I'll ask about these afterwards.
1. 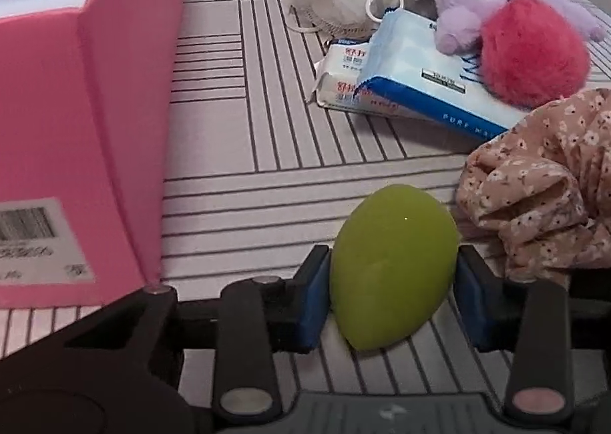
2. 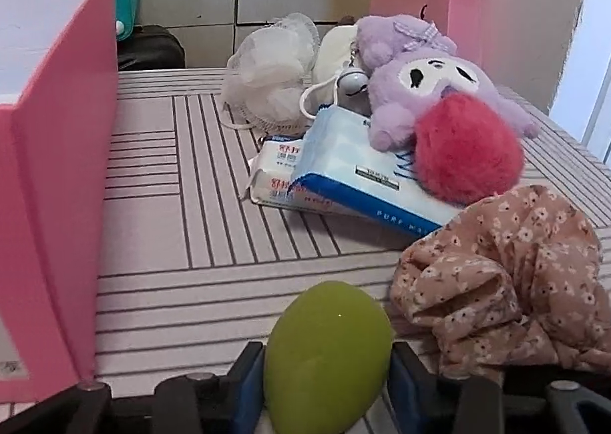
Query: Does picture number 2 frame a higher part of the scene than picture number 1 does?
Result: Yes.
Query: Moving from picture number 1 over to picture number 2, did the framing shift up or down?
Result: Up.
